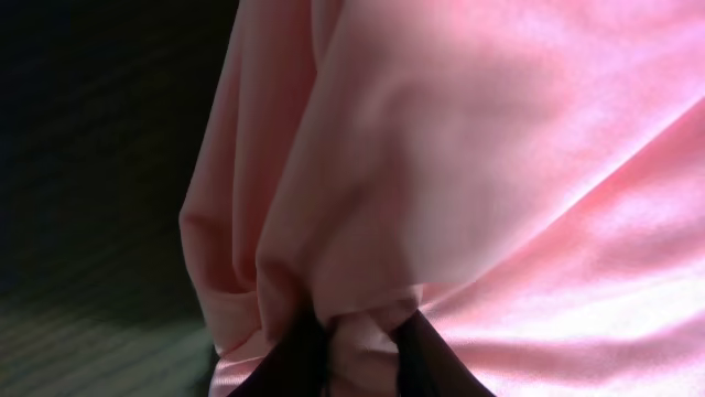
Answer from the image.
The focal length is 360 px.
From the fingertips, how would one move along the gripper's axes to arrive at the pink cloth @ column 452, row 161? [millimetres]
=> right by 24, up by 43, forward by 10
